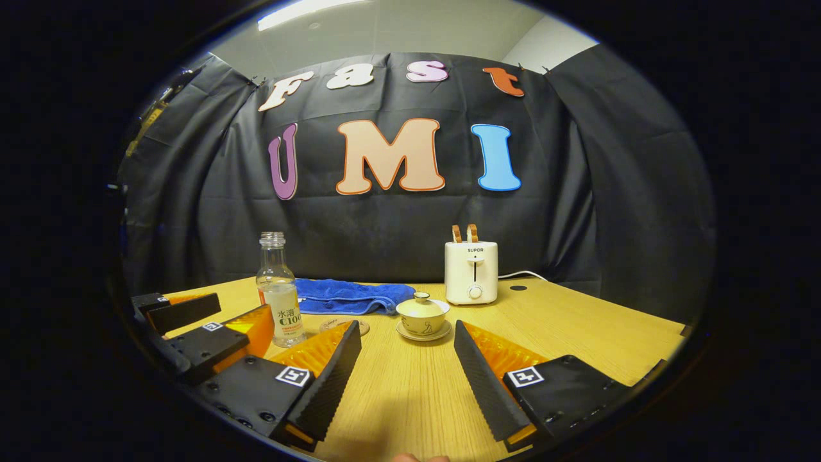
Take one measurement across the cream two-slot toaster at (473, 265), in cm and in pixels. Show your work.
Physical span ≈ 13.0 cm
Edges: (444, 265), (498, 265)
Span in pixels = 498 − 444 = 54 px
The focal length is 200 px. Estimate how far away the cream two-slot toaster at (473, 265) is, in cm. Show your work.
Distance = focal length × physical span ÷ span in pixels = 200 × 13.0 ÷ 54 = 48.1 cm
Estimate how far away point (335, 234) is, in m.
0.70
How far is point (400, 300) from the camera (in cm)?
43.8
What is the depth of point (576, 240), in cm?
61.1
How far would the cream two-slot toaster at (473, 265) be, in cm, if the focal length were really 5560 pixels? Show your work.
Distance = focal length × physical span ÷ span in pixels = 5560 × 13.0 ÷ 54 = 1338.5 cm
